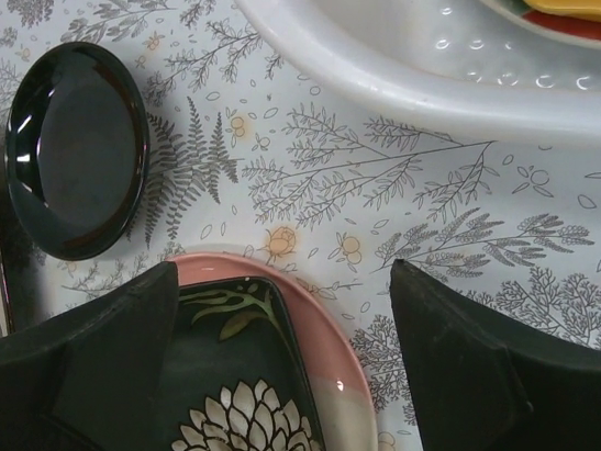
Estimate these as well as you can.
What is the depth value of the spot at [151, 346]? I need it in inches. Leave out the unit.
4.7
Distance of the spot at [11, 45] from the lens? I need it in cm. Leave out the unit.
35.5
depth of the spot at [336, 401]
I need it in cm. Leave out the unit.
26.4
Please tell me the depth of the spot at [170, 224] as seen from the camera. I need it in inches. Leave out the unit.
11.9
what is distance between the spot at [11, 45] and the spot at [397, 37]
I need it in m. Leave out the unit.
0.327
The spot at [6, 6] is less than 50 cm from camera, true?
Yes.
